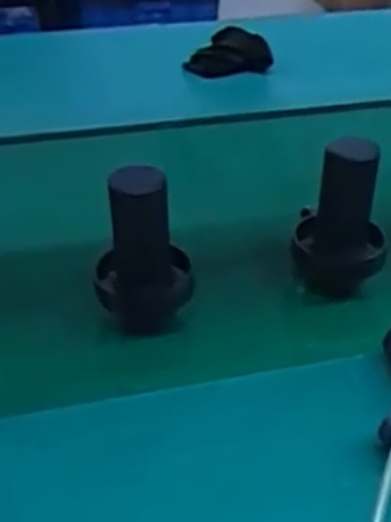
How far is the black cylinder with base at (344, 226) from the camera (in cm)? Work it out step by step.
Opposite edges: (335, 139), (345, 296)
True span ≈ 16.2 cm
Apparent span = √((345 − 335)² + (296 − 139)²) = 157 px
Focal length ≈ 840 px
Distance = focal length × true span / apparent span = 840 × 16.2 / 157 = 86.7 cm
